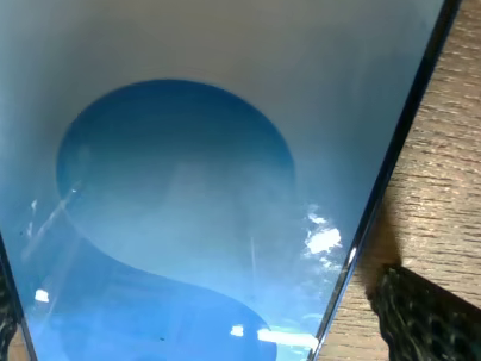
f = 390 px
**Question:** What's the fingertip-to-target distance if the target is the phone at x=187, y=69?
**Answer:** Roughly 5.5 centimeters

